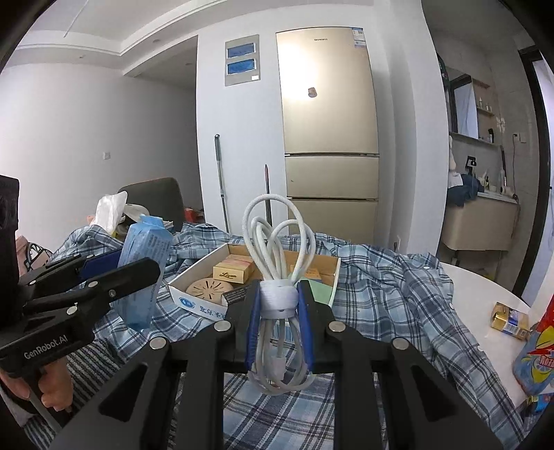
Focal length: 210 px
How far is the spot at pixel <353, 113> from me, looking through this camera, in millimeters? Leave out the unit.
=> 959
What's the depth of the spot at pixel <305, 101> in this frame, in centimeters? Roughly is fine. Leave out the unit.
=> 100
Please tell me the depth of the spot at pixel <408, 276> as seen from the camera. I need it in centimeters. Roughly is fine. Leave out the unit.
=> 30
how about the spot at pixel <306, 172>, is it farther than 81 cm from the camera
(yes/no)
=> yes
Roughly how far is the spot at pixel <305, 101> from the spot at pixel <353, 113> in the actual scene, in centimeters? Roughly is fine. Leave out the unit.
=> 27
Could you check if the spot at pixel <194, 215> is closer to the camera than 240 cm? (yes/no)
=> no
